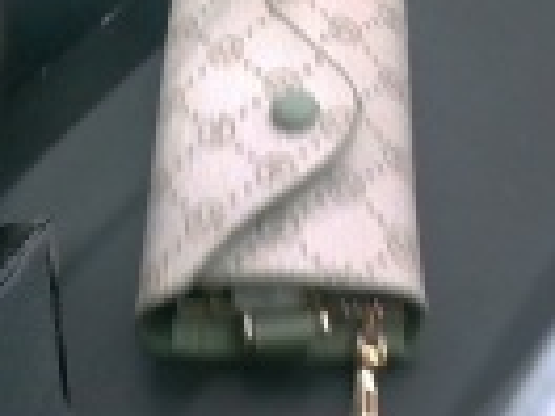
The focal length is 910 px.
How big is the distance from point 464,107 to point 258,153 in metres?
0.078

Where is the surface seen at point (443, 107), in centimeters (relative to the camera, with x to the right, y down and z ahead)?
(4.4, -2.6, 24.4)

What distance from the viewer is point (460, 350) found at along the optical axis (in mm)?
200

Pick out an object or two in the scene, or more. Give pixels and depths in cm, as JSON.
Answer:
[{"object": "beige patterned fabric key pouch", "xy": [292, 123], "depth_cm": 19.2}]

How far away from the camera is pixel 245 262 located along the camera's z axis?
0.590ft

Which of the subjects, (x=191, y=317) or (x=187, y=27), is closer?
(x=191, y=317)

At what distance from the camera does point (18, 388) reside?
0.296ft

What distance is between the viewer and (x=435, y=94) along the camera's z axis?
24.7 cm

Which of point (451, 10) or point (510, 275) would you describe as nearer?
point (510, 275)

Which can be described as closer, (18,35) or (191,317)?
(191,317)

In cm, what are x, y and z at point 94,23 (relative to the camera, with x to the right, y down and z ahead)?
(-4.9, -4.9, 24.6)

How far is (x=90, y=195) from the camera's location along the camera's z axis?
222 millimetres

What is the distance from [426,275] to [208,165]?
59 millimetres

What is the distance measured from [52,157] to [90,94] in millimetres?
22

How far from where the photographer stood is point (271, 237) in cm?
18.2

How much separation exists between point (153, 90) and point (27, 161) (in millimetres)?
39

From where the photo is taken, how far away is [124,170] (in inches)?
8.95

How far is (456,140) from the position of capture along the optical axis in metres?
0.237
